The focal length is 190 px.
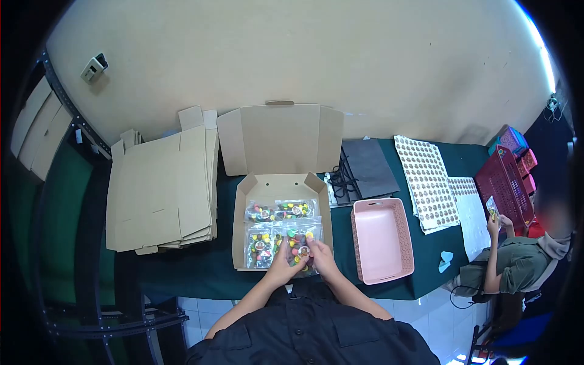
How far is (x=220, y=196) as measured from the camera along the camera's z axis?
2.413 ft

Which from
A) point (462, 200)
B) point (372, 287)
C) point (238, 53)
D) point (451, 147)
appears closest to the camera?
point (238, 53)

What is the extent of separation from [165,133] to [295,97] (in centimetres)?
57.1

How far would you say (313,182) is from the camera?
77.0 centimetres

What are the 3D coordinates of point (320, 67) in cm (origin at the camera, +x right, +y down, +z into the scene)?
(8.2, -38.7, 52.1)

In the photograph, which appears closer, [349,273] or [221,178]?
[349,273]

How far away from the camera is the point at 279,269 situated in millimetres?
412

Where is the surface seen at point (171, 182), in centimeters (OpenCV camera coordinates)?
(-38.4, -0.7, 48.6)

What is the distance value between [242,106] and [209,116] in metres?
0.13

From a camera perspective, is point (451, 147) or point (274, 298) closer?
point (274, 298)

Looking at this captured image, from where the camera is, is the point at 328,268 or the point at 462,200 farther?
the point at 462,200

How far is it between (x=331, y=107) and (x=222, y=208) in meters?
0.60

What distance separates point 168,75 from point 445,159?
4.852 ft

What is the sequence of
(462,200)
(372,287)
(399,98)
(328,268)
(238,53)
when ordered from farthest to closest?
1. (462,200)
2. (399,98)
3. (372,287)
4. (238,53)
5. (328,268)

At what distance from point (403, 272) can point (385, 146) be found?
62.0cm

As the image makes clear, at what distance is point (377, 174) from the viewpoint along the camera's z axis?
2.561ft

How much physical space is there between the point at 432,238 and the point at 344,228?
44.2cm

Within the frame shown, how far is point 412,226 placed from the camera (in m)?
0.66

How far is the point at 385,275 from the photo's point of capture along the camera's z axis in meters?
0.59

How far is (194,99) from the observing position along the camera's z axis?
55.5 cm

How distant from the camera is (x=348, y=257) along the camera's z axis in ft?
2.19

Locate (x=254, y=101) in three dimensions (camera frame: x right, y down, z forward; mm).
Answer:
(-146, -304, 616)

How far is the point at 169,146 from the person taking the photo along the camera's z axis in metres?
0.56
